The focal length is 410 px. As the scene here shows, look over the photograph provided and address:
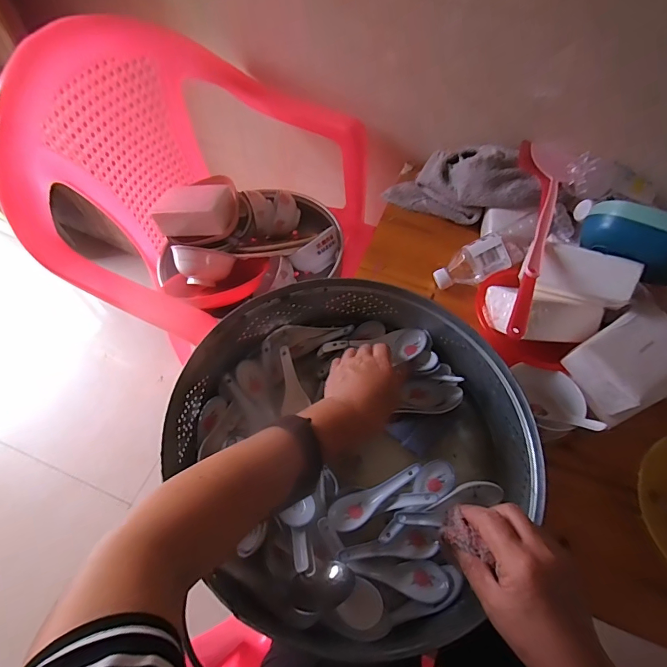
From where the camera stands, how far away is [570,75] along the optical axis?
0.673 metres

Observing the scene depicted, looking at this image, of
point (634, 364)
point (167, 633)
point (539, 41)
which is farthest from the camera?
point (539, 41)

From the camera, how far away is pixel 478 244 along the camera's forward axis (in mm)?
623

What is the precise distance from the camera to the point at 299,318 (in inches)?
23.12

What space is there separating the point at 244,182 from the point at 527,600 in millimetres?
1039

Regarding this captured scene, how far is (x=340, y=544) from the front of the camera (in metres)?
0.447

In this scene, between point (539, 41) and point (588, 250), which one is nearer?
point (588, 250)

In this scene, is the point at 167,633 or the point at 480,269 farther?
the point at 480,269

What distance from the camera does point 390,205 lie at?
2.537ft

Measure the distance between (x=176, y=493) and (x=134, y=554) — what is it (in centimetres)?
4.5

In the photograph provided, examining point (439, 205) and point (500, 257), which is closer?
point (500, 257)

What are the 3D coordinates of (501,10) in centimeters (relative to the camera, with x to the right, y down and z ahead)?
(26.0, -49.9, 62.4)

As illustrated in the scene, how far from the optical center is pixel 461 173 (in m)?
0.681

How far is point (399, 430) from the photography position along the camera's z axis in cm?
53.1

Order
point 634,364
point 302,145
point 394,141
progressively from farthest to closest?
1. point 302,145
2. point 394,141
3. point 634,364

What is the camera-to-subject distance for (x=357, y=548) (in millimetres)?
466

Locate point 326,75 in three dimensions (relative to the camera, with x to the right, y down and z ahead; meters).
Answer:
(-0.014, -0.506, 0.798)

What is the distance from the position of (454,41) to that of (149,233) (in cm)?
65.2

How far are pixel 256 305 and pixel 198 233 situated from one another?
315mm

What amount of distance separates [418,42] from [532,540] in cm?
75.6

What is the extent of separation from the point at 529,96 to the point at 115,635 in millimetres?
853

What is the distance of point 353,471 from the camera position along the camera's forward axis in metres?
0.528

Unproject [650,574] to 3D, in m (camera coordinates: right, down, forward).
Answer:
(0.363, 0.277, 0.462)
